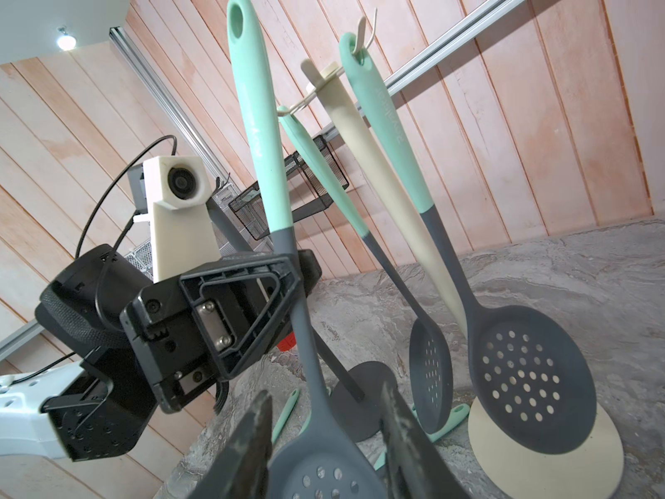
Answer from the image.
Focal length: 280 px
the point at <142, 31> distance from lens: 766 mm
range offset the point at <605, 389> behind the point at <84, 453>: 80 mm
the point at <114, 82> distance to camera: 793 mm
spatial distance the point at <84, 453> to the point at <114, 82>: 932 mm
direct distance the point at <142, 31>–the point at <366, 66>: 944 mm
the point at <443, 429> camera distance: 370 mm
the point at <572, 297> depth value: 416 mm
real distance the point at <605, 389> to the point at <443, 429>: 183 mm
